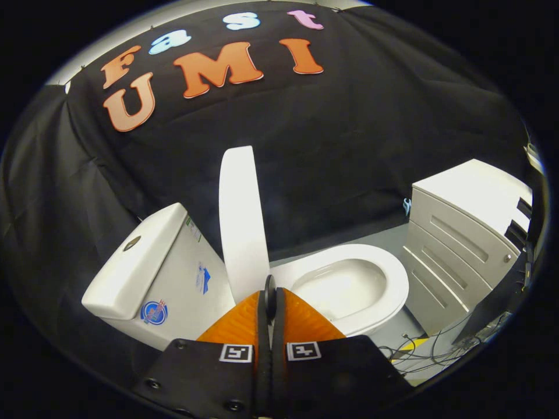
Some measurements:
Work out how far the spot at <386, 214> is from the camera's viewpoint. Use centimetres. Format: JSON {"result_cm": 113.9}
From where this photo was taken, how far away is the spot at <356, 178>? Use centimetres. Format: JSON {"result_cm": 100.7}
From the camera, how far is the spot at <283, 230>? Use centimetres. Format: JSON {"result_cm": 112.7}
